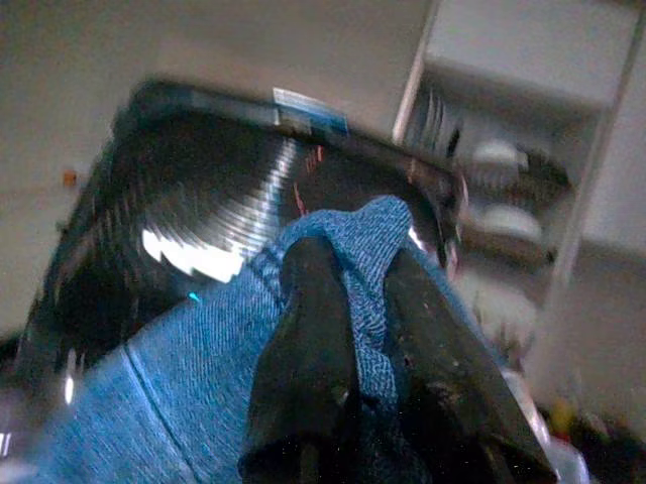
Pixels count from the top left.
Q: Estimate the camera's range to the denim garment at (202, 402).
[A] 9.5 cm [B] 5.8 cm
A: [A] 9.5 cm
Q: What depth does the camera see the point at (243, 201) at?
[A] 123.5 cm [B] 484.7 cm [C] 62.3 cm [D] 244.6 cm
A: [C] 62.3 cm
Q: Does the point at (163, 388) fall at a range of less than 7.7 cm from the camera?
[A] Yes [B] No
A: [B] No
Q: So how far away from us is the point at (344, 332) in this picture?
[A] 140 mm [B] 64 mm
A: [B] 64 mm
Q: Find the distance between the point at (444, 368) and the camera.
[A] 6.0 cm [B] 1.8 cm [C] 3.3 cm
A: [A] 6.0 cm
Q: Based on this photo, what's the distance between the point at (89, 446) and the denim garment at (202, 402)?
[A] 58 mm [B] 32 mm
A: [B] 32 mm
